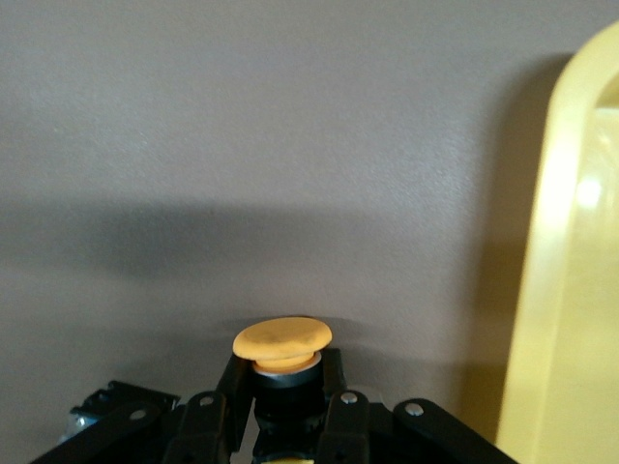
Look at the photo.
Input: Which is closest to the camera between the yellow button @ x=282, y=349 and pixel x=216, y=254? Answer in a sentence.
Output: In the comparison between the yellow button @ x=282, y=349 and pixel x=216, y=254, the closer to the camera is the yellow button @ x=282, y=349.
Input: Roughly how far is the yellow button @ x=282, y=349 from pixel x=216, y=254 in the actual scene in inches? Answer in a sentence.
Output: The Euclidean distance from the yellow button @ x=282, y=349 to pixel x=216, y=254 measures 2.2 in.
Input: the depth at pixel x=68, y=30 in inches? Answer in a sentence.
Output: The distance from the camera to pixel x=68, y=30 is 6.4 in.
